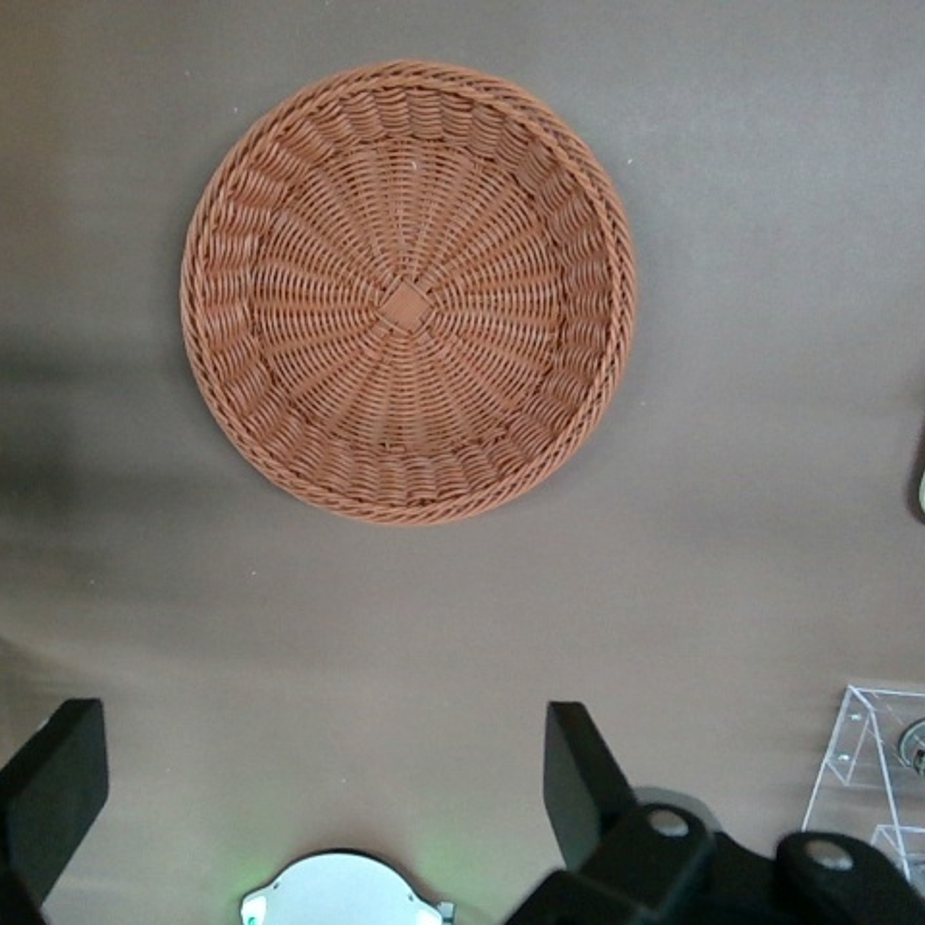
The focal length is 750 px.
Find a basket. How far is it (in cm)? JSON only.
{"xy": [409, 270], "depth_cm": 51.1}
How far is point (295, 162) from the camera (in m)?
0.487
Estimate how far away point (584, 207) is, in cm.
46.3
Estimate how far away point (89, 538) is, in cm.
59.8
